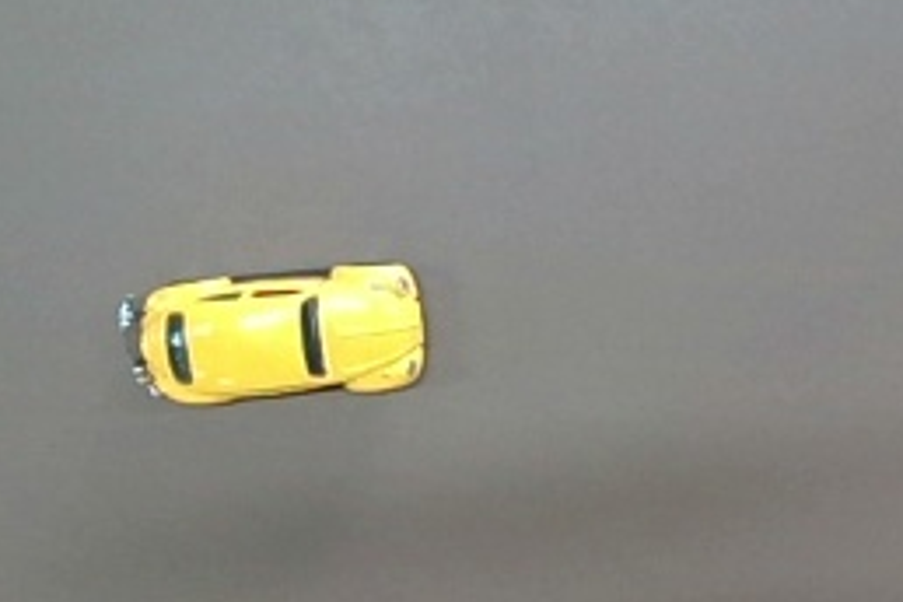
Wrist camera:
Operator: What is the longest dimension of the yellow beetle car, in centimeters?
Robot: 11.2 centimeters
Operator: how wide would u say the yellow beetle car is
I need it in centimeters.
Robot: 4.5 centimeters
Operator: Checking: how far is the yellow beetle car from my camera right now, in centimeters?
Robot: 49.1 centimeters
